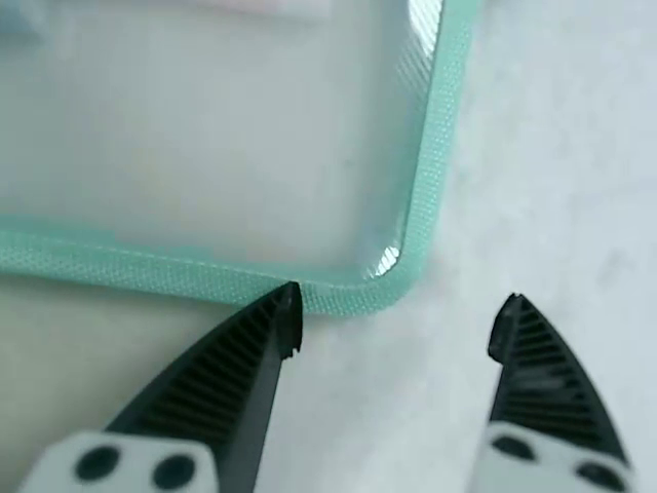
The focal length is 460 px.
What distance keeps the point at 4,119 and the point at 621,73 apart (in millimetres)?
221

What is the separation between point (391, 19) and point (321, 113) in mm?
44

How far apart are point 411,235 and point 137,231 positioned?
0.09 meters

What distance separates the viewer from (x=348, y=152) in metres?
0.16

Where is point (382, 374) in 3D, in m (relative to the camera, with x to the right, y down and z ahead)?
(0.015, 0.043, 0.158)

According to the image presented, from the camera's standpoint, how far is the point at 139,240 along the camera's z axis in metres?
0.15

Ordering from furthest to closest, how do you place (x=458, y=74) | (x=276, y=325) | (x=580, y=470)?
(x=458, y=74)
(x=276, y=325)
(x=580, y=470)

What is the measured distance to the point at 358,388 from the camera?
156mm

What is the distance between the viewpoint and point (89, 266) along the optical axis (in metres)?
0.15

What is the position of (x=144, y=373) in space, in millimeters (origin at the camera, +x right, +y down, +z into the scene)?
(-63, 41, 150)

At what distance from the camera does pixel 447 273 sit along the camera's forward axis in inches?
6.54

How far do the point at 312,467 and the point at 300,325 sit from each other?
0.186 feet

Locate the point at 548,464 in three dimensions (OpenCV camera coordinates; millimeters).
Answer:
(33, 35, 74)

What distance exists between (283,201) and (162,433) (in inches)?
3.53

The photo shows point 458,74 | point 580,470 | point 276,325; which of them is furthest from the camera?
point 458,74

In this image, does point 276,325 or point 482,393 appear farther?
point 482,393

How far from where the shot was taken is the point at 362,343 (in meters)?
0.16

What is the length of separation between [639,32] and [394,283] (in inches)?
5.52

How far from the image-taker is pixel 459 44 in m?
0.17

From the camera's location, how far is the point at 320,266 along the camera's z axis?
161mm

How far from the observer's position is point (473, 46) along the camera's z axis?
0.17 m

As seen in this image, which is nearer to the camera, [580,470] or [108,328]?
[580,470]
